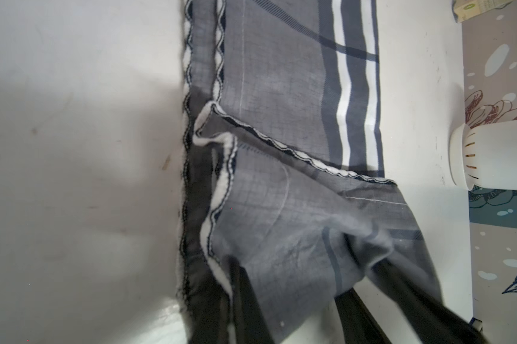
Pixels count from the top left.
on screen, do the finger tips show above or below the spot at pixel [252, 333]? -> above
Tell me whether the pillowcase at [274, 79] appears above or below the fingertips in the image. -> above
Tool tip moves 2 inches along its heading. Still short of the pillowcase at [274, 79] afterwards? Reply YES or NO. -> YES
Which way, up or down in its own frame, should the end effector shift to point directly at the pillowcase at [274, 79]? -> up
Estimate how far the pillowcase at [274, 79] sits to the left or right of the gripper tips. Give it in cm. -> right: 2.7
